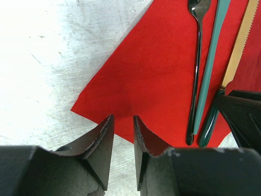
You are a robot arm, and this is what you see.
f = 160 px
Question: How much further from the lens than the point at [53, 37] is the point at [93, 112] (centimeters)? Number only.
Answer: 3.5

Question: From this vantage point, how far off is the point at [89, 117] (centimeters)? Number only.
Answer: 15.8

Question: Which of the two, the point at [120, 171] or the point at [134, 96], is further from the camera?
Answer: point at [120, 171]

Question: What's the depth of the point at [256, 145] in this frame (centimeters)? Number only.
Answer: 14.2

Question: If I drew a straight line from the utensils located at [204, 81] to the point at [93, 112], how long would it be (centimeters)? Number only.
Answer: 12.2

